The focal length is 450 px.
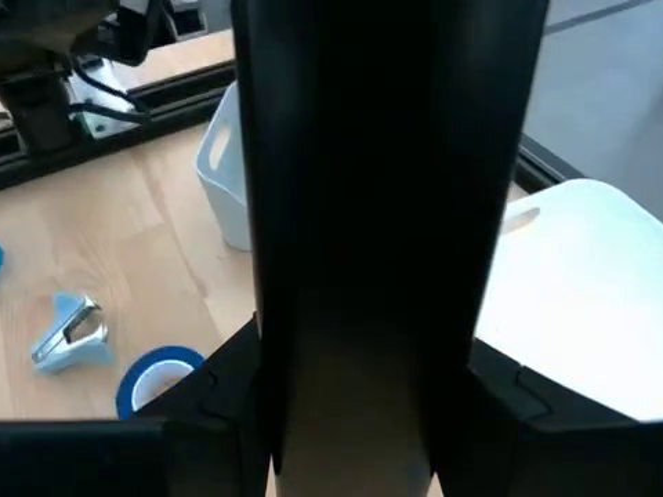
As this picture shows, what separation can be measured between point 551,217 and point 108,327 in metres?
0.324

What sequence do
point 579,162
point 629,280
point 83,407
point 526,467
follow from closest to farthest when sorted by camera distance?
point 526,467 < point 83,407 < point 629,280 < point 579,162

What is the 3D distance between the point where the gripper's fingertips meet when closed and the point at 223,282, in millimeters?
253

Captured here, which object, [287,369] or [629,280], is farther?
[629,280]

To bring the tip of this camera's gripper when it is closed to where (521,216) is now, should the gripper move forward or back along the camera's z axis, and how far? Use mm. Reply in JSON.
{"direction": "forward", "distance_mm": 197}

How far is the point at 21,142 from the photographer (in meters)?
0.402

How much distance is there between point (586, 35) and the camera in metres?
2.421

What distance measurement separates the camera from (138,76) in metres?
0.513

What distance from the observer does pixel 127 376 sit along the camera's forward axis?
0.269 meters

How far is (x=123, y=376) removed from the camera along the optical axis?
0.269 metres

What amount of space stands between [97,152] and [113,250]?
0.131 meters

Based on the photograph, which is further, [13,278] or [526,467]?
[13,278]

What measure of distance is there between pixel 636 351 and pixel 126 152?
46.6 cm

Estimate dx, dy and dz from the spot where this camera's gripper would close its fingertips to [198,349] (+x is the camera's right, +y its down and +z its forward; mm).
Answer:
(-97, 52, 200)

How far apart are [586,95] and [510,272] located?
2.094m

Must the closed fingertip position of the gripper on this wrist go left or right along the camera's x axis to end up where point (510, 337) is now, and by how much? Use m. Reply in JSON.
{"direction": "right", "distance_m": 0.122}

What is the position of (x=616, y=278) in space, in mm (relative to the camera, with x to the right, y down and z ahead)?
(195, 20, 321)

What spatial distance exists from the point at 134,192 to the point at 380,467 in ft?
1.277

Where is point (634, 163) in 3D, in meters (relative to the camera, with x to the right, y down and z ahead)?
(1.138, -0.320, 1.770)

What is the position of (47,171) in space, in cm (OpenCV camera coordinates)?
(-27.7, -7.5, 41.5)

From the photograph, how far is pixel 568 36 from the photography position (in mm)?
2411

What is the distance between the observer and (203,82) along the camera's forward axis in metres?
0.497

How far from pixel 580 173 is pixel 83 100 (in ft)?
5.730

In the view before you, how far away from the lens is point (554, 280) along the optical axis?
352 millimetres

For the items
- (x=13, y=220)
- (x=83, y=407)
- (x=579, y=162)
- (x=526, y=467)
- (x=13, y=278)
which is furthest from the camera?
(x=579, y=162)

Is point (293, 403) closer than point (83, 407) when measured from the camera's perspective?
Yes

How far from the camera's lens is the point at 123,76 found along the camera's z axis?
508 millimetres
